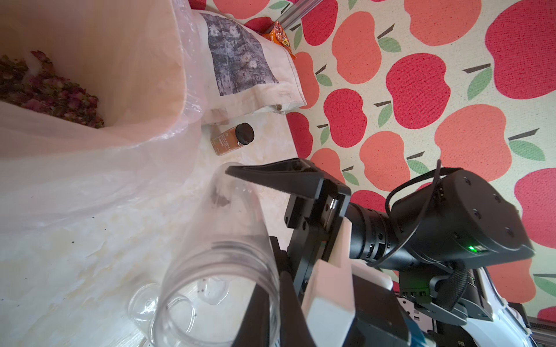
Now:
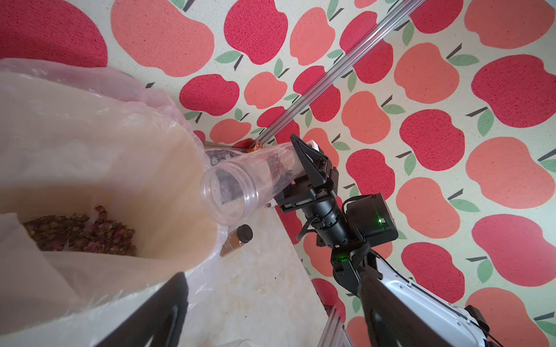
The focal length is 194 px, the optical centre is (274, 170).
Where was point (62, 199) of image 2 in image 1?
out of view
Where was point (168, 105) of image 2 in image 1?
out of view
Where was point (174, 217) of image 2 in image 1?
[131, 77]
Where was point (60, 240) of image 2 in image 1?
out of view
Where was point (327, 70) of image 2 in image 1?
out of view
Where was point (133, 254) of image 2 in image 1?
[100, 128]
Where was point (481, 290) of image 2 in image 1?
hidden
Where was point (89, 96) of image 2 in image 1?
out of view
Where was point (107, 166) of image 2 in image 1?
out of view
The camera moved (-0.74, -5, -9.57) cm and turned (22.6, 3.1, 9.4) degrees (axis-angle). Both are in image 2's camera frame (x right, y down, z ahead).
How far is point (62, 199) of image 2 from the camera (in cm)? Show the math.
Match in image 1: out of view, so can't triangulate
Depth by eye ≈ 30.5 cm
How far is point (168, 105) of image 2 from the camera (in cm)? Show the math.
Match in image 1: out of view, so can't triangulate
Depth by eye ≈ 27.9 cm
